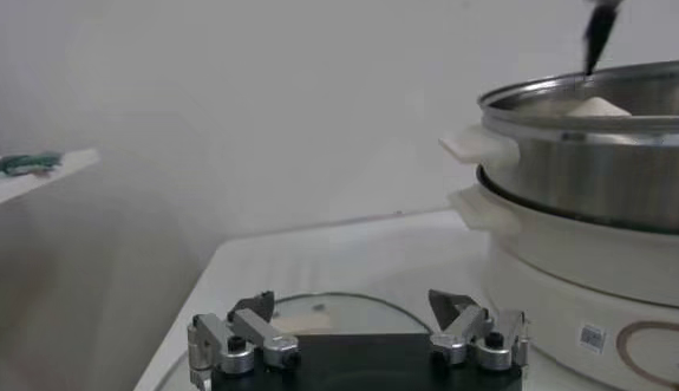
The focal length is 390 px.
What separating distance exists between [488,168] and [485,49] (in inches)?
12.93

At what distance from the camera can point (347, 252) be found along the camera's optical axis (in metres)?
0.60

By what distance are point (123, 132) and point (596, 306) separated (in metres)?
0.70

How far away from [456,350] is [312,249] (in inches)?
19.22

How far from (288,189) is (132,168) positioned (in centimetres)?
27.8

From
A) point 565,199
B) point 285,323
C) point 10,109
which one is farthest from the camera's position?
point 10,109

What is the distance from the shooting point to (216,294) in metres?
0.54

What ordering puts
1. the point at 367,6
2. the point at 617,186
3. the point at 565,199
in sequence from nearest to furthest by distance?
the point at 617,186 < the point at 565,199 < the point at 367,6

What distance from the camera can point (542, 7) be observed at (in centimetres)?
58.2

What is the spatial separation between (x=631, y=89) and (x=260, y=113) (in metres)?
0.50

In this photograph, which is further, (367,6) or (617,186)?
(367,6)

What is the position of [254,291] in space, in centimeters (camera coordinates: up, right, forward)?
(-13.4, -11.9, 53.7)

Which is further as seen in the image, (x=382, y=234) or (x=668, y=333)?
(x=382, y=234)

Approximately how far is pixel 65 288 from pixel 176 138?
1.351ft

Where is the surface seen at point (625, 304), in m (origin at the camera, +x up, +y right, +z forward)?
(-0.076, 0.199, 0.272)

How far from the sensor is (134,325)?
2.611ft

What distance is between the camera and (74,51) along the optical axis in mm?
610

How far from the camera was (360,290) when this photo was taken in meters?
0.50

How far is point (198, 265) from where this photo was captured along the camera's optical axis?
2.446ft

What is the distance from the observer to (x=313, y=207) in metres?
0.70

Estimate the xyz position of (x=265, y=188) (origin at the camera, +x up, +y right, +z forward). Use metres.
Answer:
(0.012, -0.133, 0.692)

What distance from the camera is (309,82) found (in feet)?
2.06

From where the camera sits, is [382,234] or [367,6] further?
[382,234]
